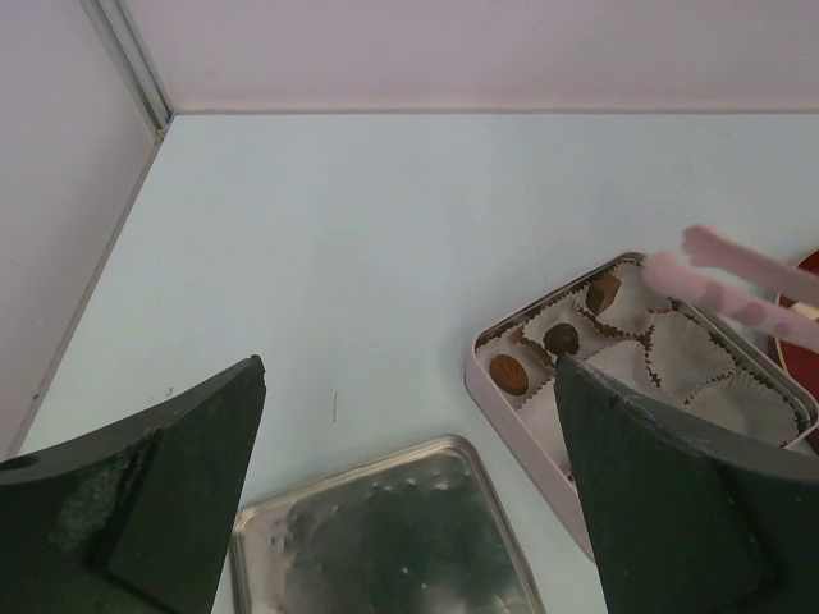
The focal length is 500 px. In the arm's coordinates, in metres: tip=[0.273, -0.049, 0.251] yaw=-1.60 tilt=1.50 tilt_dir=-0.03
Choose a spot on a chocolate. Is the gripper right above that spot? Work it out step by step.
Chocolate: pixel (604, 288)
Where the gripper would land: (419, 537)
Error right in the image ≈ 0.155 m
Error up in the image ≈ 0.182 m
Image right, in the arm's axes = (cos(yaw), sin(yaw)) = (cos(-1.60), sin(-1.60)) = (-0.029, -1.000)
Image up, in the arm's axes = (-sin(yaw), cos(yaw)) = (1.000, -0.029)
Move = error right × image right + error up × image up = 0.155 × (-0.029, -1.000) + 0.182 × (1.000, -0.029) = (0.178, -0.160) m
New position = tip + move = (0.273, -0.049) + (0.178, -0.160) = (0.451, -0.209) m
Distance to move = √(0.178² + (-0.160)²) = 0.239 m
Lined up (within 0.02 m)? 0.239 ≥ 0.02, so no
